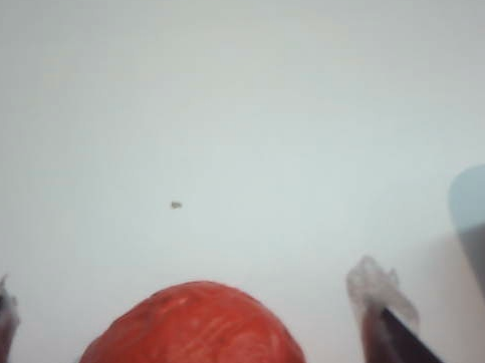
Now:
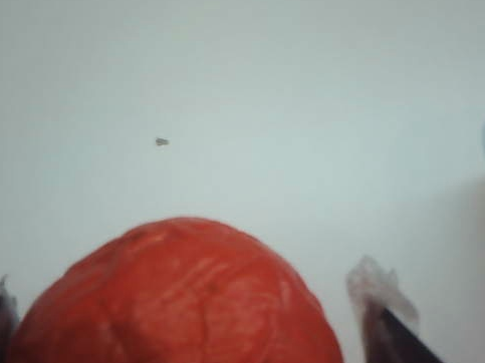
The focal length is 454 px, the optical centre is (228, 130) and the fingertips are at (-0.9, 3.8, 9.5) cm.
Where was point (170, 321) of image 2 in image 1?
out of view
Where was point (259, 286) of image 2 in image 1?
[255, 339]
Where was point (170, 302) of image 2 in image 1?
[192, 351]
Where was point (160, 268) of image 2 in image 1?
[184, 325]
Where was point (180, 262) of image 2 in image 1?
[198, 321]
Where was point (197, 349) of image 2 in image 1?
out of view
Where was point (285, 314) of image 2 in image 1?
[274, 360]
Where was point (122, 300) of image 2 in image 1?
[158, 350]
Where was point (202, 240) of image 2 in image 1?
[213, 303]
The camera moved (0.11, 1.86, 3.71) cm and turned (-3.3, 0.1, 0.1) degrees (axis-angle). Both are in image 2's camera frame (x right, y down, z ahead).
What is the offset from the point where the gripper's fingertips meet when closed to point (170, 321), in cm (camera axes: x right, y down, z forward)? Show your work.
Same point in image 1: out of view, so can't triangulate
Depth ≈ 8.0 cm
Right of the camera = (x − centre x) × depth / focal length = (170 − 228) × 8.0 / 454 = -1.0 cm
Down from the camera = (y − centre y) × depth / focal length = (321 − 130) × 8.0 / 454 = 3.4 cm
From the fingertips = (right, down, depth) − fingertips = (-1.0, 3.4, 8.0) − (-0.9, 3.8, 9.5) = (-0.1, -0.4, -1.5) cm
Between the fingers? maybe
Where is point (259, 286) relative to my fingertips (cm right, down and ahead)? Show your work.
Same point in image 1: (255, 339)
Lens distortion: small
With the camera's turn undone = (255, 339) rotated by (3.3, -0.1, -0.1) degrees = (254, 308)
Parallax in y = 308 − 286 = 22 px
Pixels from centre = 308 − 130 = 178 px
Depth = (focal length × move down − pixels from centre × move ahead) / parallax = (454 × 1.86 − 178 × 3.71) / 22 = (844.44 − 660.38) / 22 = 184.06 / 22 = 8.4 cm
Right of the camera = (x − centre x) × depth / focal length = (259 − 228) × 8.4 / 454 = 0.6 cm
Down from the camera = (y − centre y) × depth / focal length = (286 − 130) × 8.4 / 454 = 2.9 cm
From the fingertips = (right, down, depth) − fingertips = (0.6, 2.9, 8.4) − (-0.9, 3.8, 9.5) = (1.5, -0.9, -1.1) cm
Between the fingers? maybe
